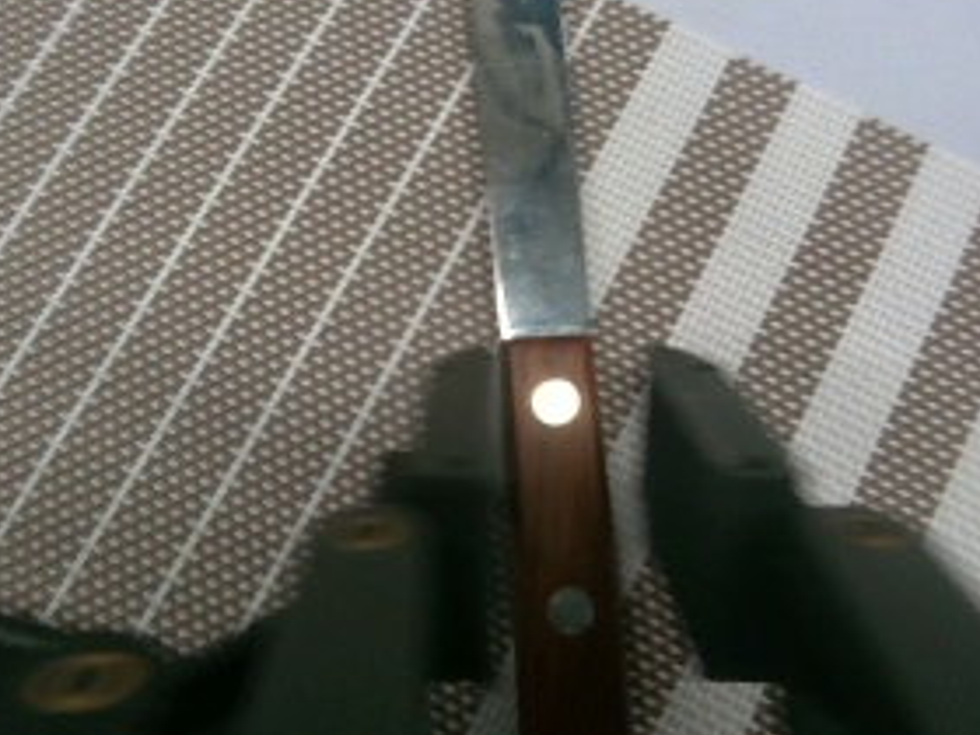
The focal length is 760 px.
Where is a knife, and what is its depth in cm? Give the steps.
Position in the image: (565, 572)
Endpoints: (505, 370), (592, 363)
Span in the image = √((592 − 505)² + (370 − 363)²) = 87 px
Actual span ≈ 1.0 cm
Depth = focal length × actual span / span in the image = 760 × 1.0 / 87 = 8.7 cm
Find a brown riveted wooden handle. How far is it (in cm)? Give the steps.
Position in the image: (568, 666)
Endpoints: (517, 566), (615, 560)
Span in the image = √((615 − 517)² + (566 − 560)²) = 98 px
Actual span ≈ 1.1 cm
Depth = focal length × actual span / span in the image = 760 × 1.1 / 98 = 8.5 cm
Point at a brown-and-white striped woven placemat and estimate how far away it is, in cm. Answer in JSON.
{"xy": [127, 267], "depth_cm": 11.7}
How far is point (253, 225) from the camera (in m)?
0.12
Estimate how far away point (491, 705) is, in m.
0.10
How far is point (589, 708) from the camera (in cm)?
8.1
